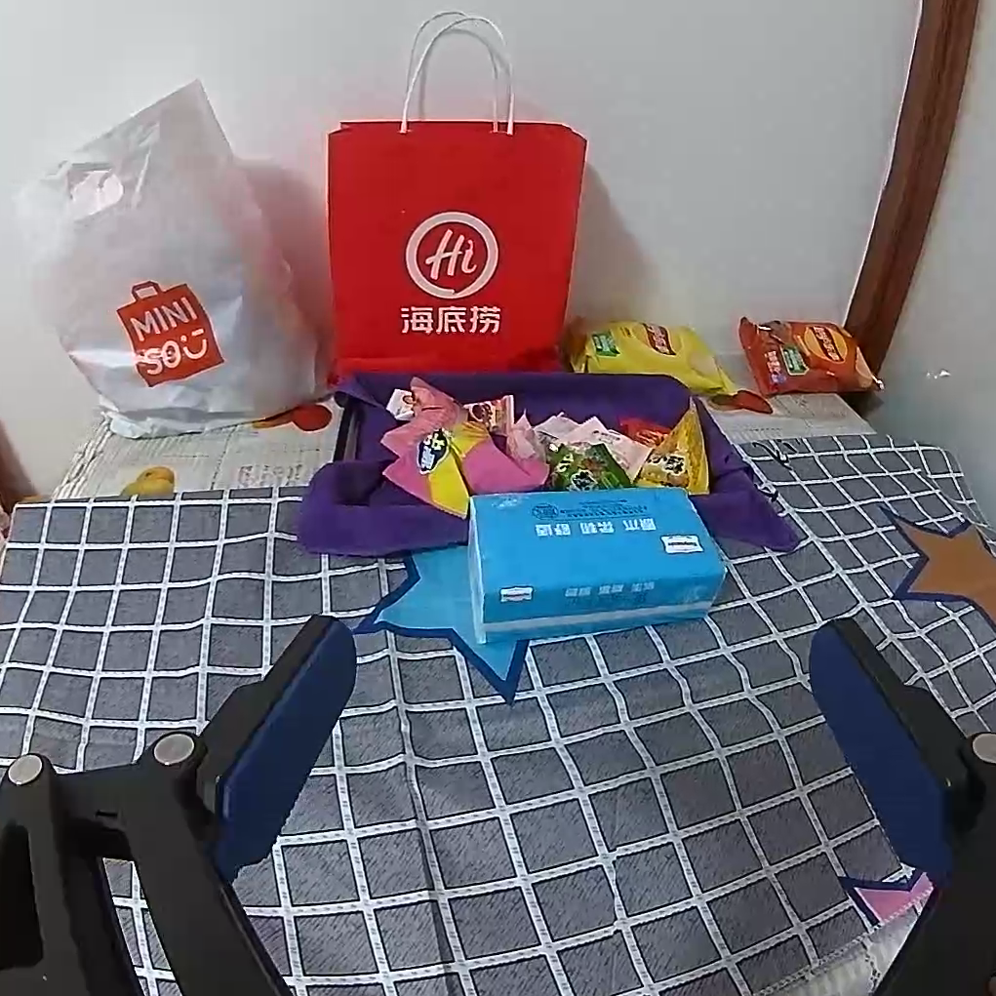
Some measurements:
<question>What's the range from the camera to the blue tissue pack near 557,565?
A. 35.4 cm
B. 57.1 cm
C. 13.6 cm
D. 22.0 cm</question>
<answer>A.</answer>
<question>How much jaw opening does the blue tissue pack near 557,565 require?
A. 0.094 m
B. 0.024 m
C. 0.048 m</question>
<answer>A.</answer>
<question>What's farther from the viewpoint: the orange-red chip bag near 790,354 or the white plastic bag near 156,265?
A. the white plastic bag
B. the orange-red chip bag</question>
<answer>B.</answer>
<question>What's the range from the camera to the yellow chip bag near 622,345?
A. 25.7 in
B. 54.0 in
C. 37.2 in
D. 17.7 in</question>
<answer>A.</answer>
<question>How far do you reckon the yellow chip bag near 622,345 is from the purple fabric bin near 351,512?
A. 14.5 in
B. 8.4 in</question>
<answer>A.</answer>
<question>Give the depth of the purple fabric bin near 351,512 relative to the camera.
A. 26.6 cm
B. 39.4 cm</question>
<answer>B.</answer>
